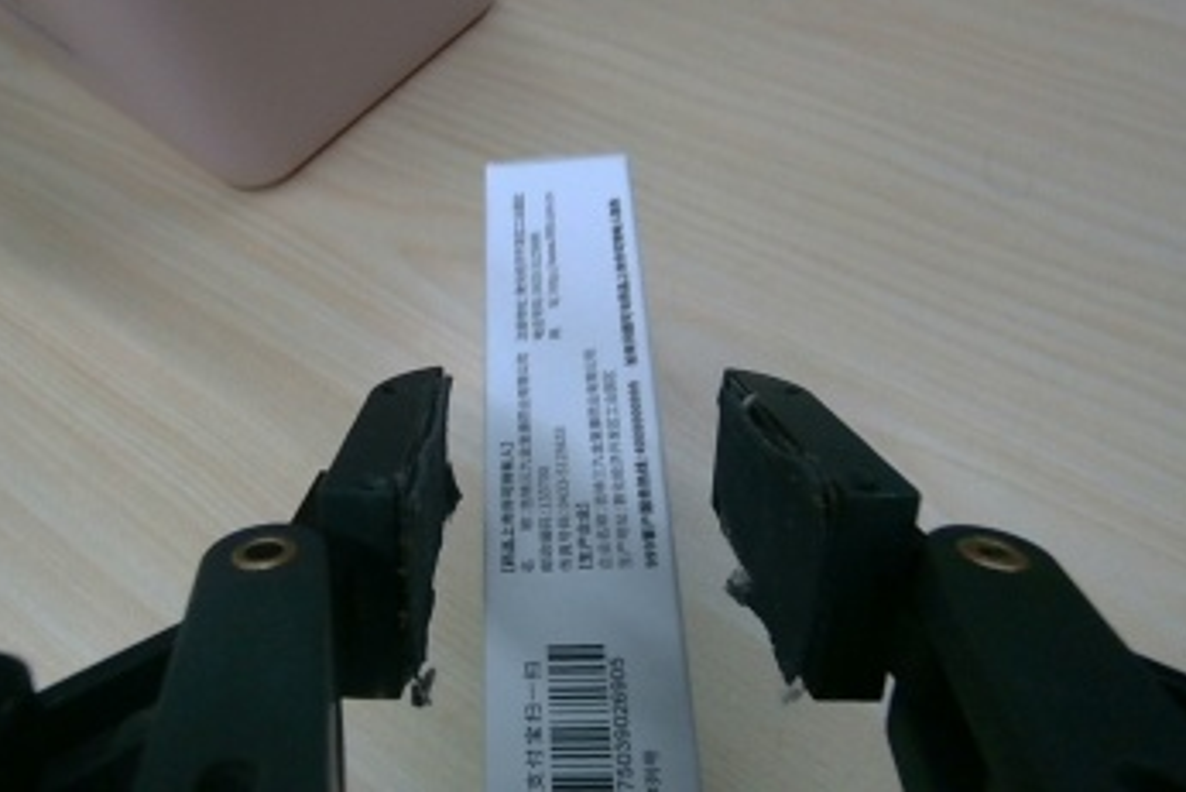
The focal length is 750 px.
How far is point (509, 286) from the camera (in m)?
0.133
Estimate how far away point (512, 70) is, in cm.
29.4
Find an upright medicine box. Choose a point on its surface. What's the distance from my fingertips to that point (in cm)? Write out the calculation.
Where the fingertips would meet: at (578, 423), depth ~ 11.2 cm
Upright medicine box: at (574, 485), depth ~ 11.5 cm
Ahead = object depth - fingertip depth = 11.5 - 11.2 = 0.3 cm
Right of the fingertips ~ 0.0 cm
Down from the fingertips ~ 1.0 cm
Total distance = sqrt(ahead**2 + right**2 + down**2) = sqrt(0.3**2 + 0.0**2 + 1.0**2) = 1.0 cm
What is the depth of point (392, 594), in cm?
7.6
